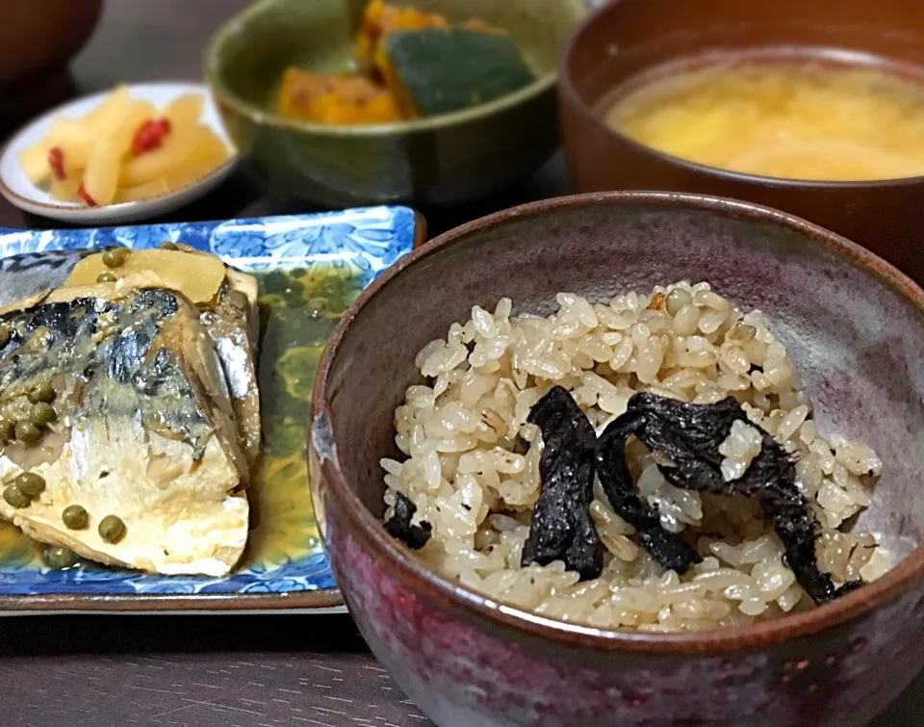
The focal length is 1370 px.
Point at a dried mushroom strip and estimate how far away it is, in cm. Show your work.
Location: (705, 474)
Edges: (635, 395), (859, 584)
Size in the image = √((859 − 635)² + (584 − 395)²) = 293 px
True size ≈ 4.9 cm
Depth = focal length × true size ÷ size in the image = 1370 × 4.9 ÷ 293 = 22.9 cm
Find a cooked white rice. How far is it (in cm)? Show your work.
Location: (604, 382)
Edges: (397, 417), (897, 544)
Size in the image = √((897 − 397)² + (544 − 417)²) = 516 px
True size ≈ 9.0 cm
Depth = focal length × true size ÷ size in the image = 1370 × 9.0 ÷ 516 = 23.9 cm
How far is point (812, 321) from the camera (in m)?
0.250
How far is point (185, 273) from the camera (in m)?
0.326
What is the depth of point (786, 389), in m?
0.247
